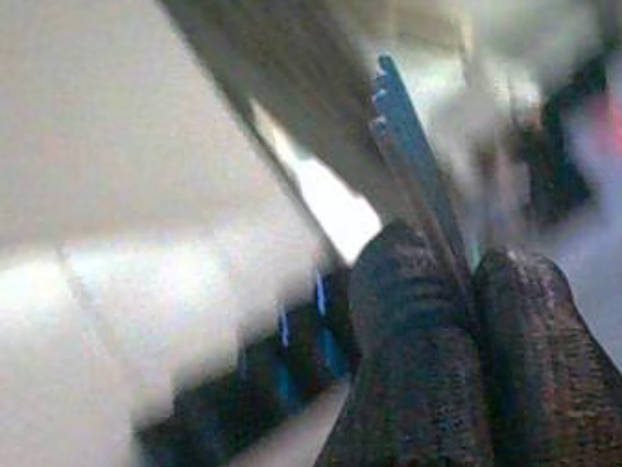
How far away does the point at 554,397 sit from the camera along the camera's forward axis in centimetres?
6.3

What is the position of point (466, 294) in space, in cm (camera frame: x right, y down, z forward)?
(1.8, 0.7, 8.3)

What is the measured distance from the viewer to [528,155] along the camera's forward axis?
570 millimetres

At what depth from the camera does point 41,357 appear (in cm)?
89.5

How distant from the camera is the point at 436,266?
8.5cm

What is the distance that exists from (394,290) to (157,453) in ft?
2.612

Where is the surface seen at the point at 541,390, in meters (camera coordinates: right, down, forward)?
(0.020, 0.014, 0.064)

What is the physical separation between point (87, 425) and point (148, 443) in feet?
0.310

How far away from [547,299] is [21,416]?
85.7 centimetres

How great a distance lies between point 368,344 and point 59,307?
0.926m

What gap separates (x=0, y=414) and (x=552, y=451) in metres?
0.866

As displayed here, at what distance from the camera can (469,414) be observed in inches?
2.44

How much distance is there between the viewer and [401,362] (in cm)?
6.9

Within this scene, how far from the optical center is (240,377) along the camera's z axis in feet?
2.622

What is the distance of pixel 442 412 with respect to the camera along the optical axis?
0.203 feet

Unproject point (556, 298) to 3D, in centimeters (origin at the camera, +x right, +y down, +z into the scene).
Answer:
(2.7, 0.7, 7.9)

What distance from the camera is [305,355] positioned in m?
0.761

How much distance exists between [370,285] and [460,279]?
0.011m
